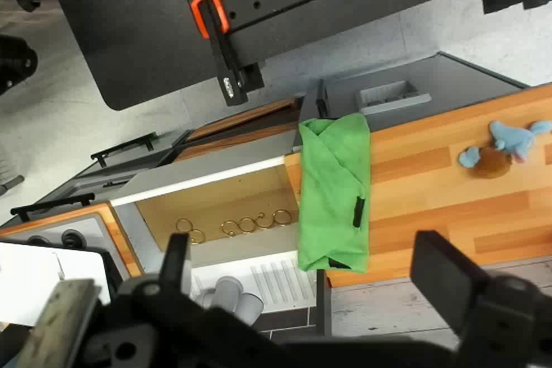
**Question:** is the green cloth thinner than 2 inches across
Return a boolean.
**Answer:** false

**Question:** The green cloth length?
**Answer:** approx. 9.5 inches

